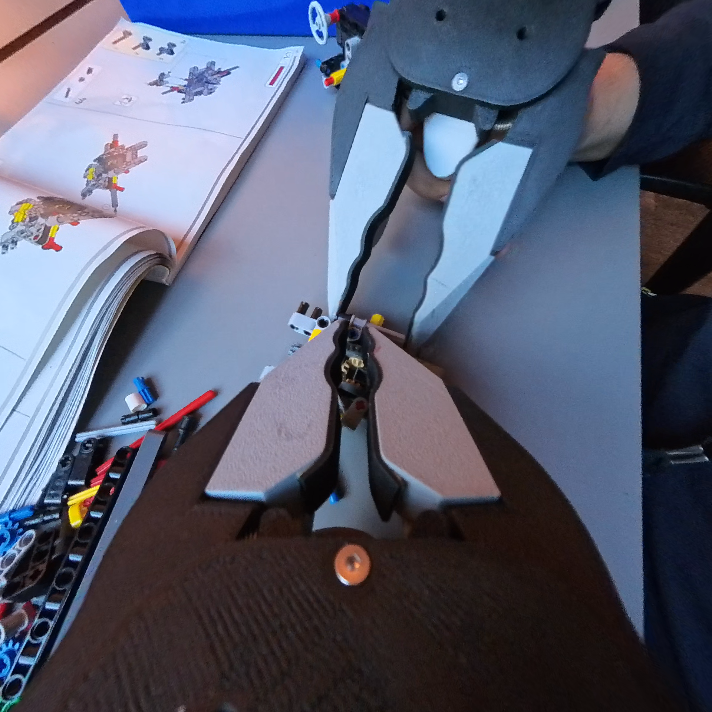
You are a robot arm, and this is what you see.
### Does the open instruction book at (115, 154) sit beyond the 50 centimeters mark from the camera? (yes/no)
no

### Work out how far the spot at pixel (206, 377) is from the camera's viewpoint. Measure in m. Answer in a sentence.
The range from the camera to the spot at pixel (206, 377) is 0.168 meters.

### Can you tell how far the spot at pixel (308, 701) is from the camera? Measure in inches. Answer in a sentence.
The spot at pixel (308, 701) sits 1.5 inches from the camera.

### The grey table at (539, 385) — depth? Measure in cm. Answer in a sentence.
The grey table at (539, 385) has a depth from the camera of 16.8 centimeters.

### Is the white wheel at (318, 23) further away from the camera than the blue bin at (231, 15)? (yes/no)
no

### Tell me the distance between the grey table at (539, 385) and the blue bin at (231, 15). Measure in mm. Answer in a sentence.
Taking depth into account, the grey table at (539, 385) and the blue bin at (231, 15) are 435 millimeters apart.

